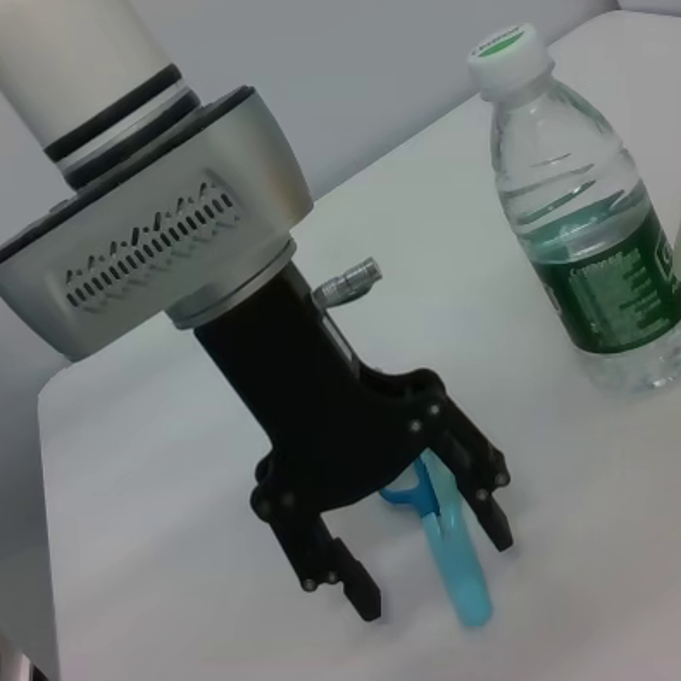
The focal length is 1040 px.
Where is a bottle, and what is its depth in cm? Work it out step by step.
Position in the image: (573, 193)
Opposite edges: (492, 38), (670, 382)
Apparent size = sqrt((670 - 492)**2 + (382 - 38)**2) = 387 px
True size ~ 17.7 cm
Distance = focal length * true size / apparent size = 1040 * 17.7 / 387 = 47.6 cm
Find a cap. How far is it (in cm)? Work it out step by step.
Position in the image: (511, 59)
Opposite edges: (474, 78), (544, 43)
Apparent size = sqrt((544 - 474)**2 + (78 - 43)**2) = 78 px
True size ~ 3.1 cm
Distance = focal length * true size / apparent size = 1040 * 3.1 / 78 = 41.3 cm
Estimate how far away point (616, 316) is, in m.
0.46
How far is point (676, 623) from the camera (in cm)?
37.9
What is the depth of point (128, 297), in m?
0.35
